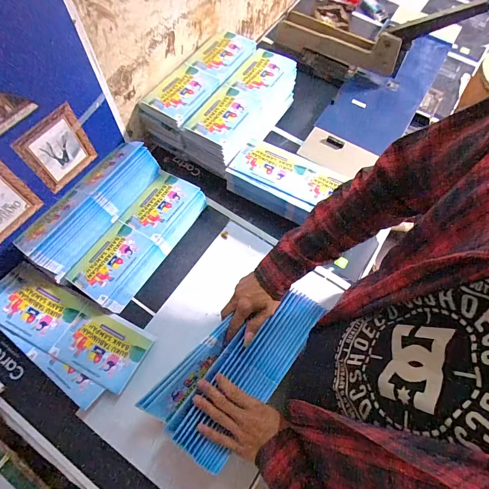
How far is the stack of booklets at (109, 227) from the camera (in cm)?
66.2
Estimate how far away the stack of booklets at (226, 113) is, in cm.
78.6
